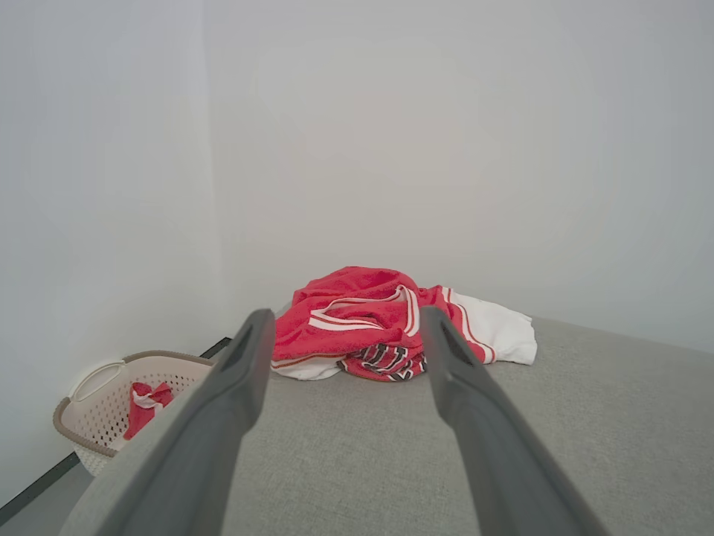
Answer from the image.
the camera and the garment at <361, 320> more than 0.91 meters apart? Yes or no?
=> no
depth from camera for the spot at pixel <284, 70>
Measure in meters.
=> I'd estimate 0.683 meters.
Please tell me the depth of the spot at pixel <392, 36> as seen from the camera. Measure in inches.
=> Somewhere near 23.7 inches.
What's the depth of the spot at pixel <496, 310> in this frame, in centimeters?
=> It's about 49.8 centimeters away.
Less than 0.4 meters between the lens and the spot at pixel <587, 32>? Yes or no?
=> no
